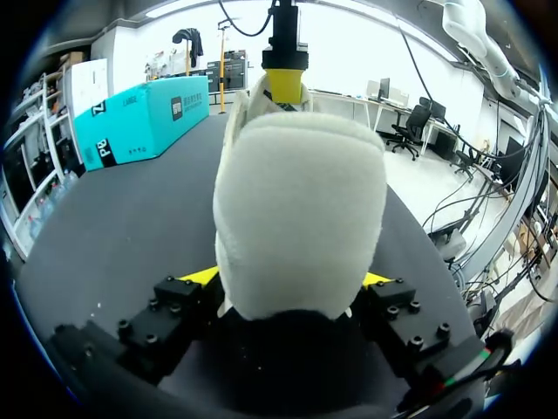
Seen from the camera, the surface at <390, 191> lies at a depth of 243 millimeters.
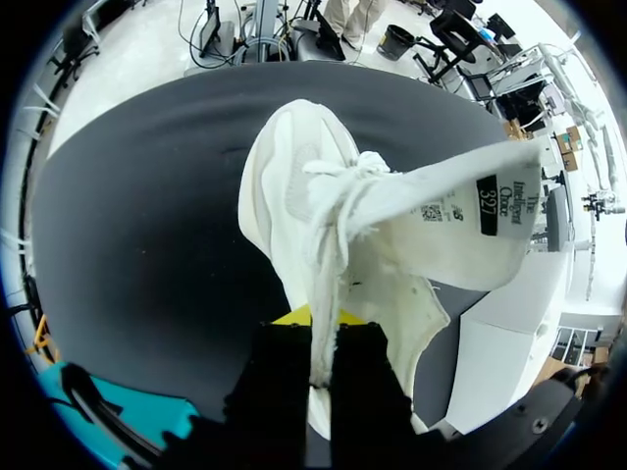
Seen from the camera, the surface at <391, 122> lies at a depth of 232 millimeters.
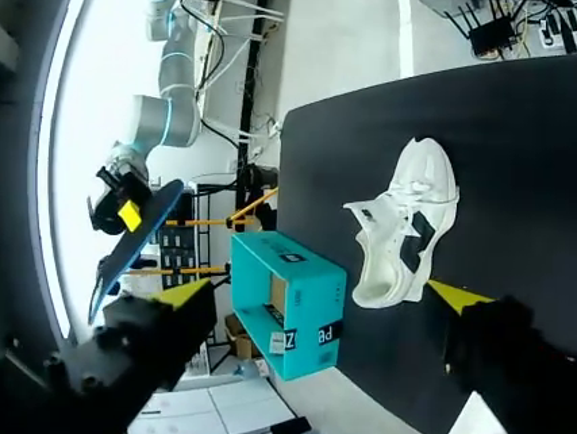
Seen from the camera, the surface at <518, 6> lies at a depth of 549 millimeters.
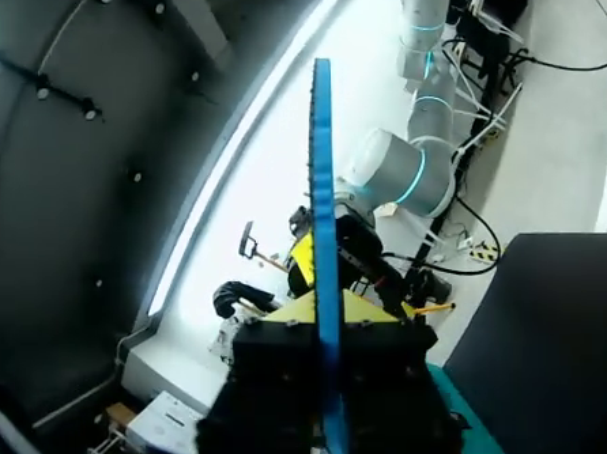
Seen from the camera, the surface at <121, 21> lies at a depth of 1576 millimeters.
